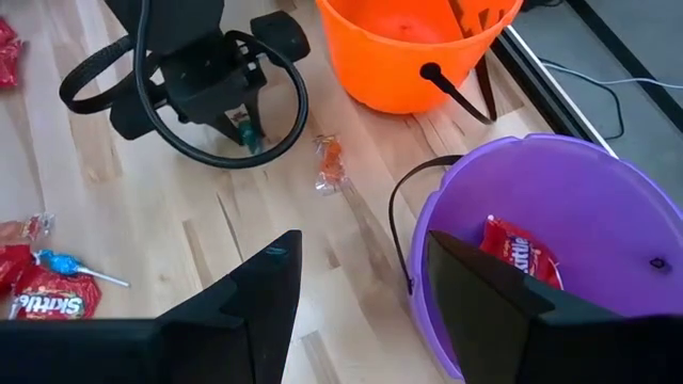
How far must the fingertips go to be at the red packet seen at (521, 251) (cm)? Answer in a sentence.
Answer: Measured from the fingertips, the red packet seen at (521, 251) is 24.4cm away.
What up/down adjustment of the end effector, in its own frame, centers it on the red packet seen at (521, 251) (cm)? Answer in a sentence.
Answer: For the arm to point straight at the red packet seen at (521, 251), its up/down shift in the tool frame is 10.0cm down.
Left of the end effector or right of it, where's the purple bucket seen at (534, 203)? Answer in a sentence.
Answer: The lateral correction needed for the purple bucket seen at (534, 203) is to the right.
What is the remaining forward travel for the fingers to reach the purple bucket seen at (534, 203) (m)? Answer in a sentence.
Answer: Looking down the gripper's axis, the fingertips are behind the purple bucket seen at (534, 203) by 0.175m.
